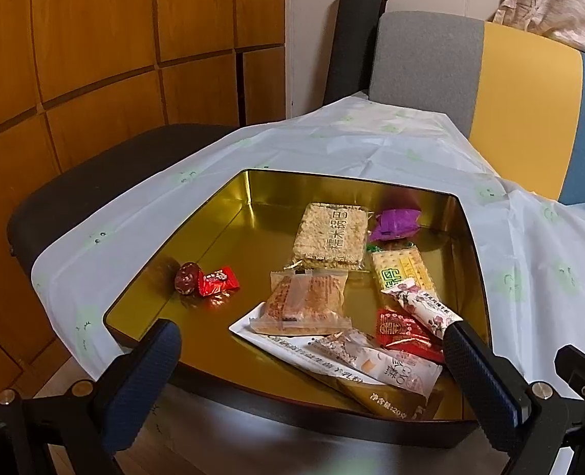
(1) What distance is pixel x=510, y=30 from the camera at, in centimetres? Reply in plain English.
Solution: The distance between the lens and pixel x=510, y=30 is 68.1 centimetres.
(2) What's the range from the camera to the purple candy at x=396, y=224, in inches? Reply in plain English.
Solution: The depth of the purple candy at x=396, y=224 is 12.8 inches.
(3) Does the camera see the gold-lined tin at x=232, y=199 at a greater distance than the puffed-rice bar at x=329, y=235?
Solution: yes
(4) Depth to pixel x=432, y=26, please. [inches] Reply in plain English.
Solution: Along the camera's viewing axis, pixel x=432, y=26 is 31.9 inches out.
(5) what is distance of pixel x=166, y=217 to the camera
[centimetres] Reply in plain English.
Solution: The z-distance from the camera to pixel x=166, y=217 is 41.1 centimetres.
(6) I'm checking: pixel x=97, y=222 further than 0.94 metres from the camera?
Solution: no
